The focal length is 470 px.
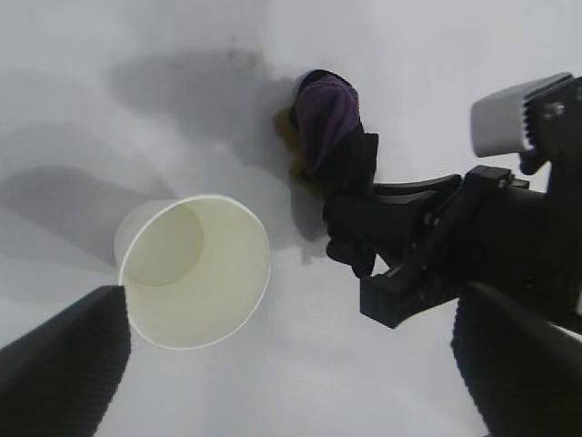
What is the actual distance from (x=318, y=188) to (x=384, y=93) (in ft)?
0.27

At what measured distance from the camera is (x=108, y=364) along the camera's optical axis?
11.0 cm

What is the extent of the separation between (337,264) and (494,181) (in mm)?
146

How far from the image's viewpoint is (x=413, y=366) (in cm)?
37.9

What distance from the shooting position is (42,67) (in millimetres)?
225

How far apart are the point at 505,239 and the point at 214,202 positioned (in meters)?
0.13

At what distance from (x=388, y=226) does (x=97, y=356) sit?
0.16 meters

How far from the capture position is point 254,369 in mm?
304

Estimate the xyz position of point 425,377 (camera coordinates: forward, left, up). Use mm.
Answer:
(388, -106, -142)

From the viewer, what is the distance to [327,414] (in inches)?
13.39

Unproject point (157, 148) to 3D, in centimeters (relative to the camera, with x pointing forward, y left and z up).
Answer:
(25.6, 7.6, 3.1)

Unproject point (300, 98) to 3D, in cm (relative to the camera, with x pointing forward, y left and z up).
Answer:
(28.2, -0.2, 6.4)

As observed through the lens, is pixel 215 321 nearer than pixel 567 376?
No

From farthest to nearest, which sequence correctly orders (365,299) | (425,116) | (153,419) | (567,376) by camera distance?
(425,116)
(153,419)
(365,299)
(567,376)

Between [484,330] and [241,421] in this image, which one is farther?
[241,421]

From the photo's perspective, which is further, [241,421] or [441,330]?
[441,330]

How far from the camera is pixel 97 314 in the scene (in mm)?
105

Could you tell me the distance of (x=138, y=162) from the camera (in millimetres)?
252

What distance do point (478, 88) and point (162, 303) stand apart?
29.0 cm

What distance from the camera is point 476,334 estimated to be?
11.2 cm

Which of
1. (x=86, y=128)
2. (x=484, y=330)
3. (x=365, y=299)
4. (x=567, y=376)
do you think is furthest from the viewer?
(x=86, y=128)

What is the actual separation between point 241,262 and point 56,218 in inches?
3.72

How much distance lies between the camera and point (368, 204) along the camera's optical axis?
0.25m
